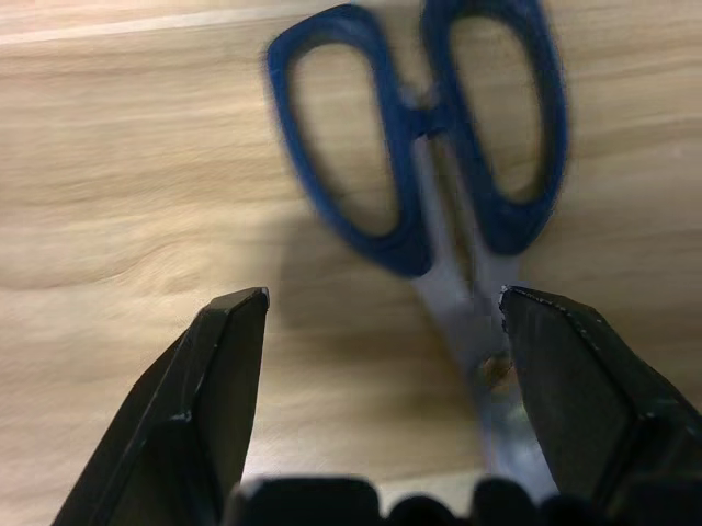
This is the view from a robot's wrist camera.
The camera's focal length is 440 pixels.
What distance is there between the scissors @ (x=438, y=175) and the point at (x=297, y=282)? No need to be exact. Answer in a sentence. The point at (x=297, y=282) lies at a distance from the scissors @ (x=438, y=175) of about 5 centimeters.
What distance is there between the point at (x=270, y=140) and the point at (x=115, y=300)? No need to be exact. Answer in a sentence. The point at (x=115, y=300) lies at a distance from the point at (x=270, y=140) of about 6 centimeters.
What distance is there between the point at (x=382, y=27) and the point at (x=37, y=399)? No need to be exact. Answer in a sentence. The point at (x=37, y=399) lies at a distance from the point at (x=382, y=27) of about 14 centimeters.
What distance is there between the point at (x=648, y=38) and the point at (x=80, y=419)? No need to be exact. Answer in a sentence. The point at (x=80, y=419) lies at a distance from the point at (x=648, y=38) of about 20 centimeters.
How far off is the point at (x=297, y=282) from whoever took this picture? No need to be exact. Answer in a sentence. The depth of the point at (x=297, y=282) is 12 centimeters.
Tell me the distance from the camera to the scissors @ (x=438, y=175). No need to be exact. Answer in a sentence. The scissors @ (x=438, y=175) are at a depth of 12 centimeters.
